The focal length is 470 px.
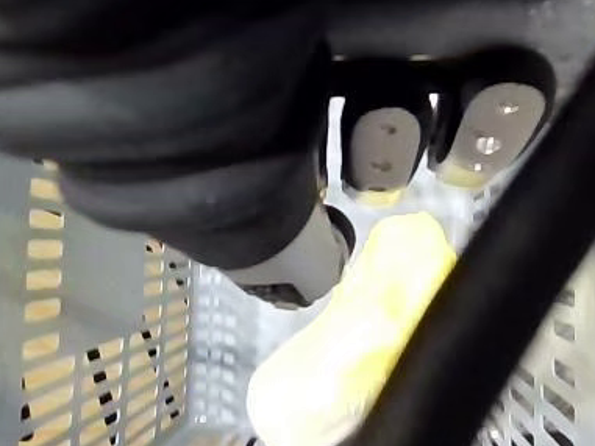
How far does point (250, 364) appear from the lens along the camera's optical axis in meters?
0.382

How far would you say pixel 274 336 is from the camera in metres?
0.385

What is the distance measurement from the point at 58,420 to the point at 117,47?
245 mm

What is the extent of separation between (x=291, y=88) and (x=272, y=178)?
13 mm

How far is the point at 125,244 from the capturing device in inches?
11.37

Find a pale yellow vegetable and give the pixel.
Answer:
[353, 343]

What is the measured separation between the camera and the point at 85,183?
6.5cm

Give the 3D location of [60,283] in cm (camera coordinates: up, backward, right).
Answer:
(-3.0, -23.6, -11.9)

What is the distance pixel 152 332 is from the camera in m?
0.328

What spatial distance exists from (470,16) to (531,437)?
20.5cm

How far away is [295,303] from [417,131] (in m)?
0.049

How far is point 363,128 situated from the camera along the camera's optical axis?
0.295ft

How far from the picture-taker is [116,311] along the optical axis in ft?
0.928

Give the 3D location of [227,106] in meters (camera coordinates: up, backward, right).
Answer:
(0.014, -0.057, -0.009)

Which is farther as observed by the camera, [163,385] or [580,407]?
[163,385]

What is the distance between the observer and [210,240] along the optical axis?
74mm

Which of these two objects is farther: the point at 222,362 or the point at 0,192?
the point at 222,362

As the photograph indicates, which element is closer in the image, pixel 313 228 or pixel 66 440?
pixel 313 228
